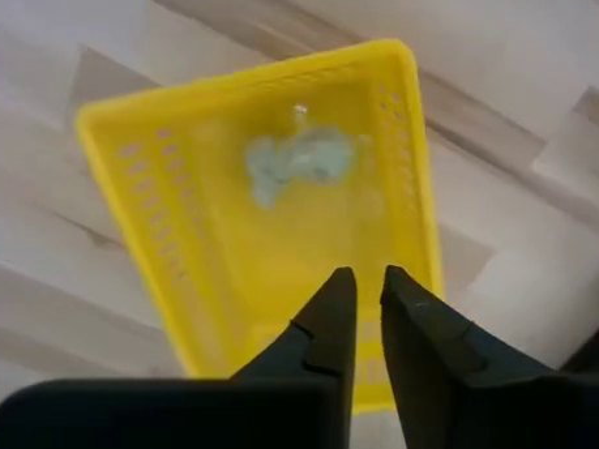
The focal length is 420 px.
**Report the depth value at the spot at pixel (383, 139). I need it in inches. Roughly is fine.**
7 in

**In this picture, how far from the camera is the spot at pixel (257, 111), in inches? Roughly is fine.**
7 in

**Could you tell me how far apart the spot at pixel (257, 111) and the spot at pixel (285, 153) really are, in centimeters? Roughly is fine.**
2 cm

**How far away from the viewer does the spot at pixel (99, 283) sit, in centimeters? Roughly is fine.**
24 cm

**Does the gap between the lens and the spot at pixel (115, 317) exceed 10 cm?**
Yes

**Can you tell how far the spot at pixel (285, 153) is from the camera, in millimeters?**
181 mm

